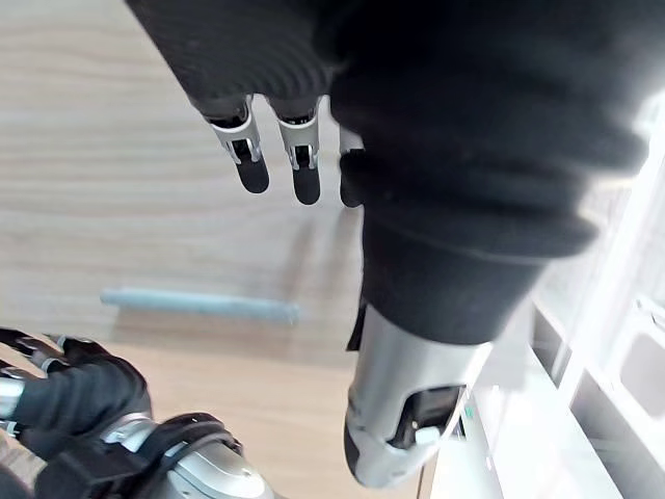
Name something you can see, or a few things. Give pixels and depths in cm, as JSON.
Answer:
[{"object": "slim grey handle bar", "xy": [198, 304], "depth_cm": 27.1}]

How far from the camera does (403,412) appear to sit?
0.264ft

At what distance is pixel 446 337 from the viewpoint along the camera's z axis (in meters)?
0.068

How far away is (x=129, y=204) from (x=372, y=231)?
0.267m

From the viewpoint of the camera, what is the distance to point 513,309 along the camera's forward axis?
6.2cm

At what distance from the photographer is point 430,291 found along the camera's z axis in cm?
6.4

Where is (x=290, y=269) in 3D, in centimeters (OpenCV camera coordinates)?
(-4.3, 0.9, 25.9)

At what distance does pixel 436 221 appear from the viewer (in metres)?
0.057

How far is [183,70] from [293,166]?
0.101 metres

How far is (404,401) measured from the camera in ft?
0.259

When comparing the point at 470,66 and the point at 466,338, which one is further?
the point at 466,338

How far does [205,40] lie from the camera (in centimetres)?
5.7

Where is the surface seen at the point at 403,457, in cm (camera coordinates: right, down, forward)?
(1.7, 5.5, 8.7)

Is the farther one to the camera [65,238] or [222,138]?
[65,238]

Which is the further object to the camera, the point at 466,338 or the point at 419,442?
the point at 419,442

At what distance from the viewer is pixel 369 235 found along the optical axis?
0.219 feet

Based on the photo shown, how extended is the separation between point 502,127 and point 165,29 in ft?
0.191
